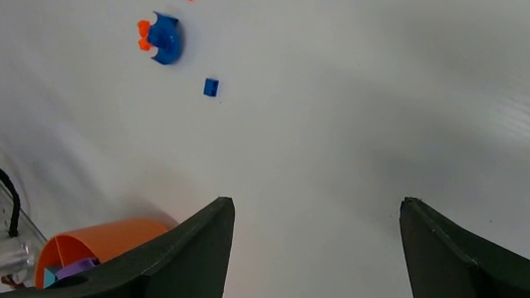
Sideways distance, fingertips to the blue lego seen at (163,36)? Round it. Spell it out.
Left: fifteen centimetres
What is the remaining forward travel for the fingers to reach the blue lego seen at (163,36)? Round it. Spell it out.
Twenty-five centimetres
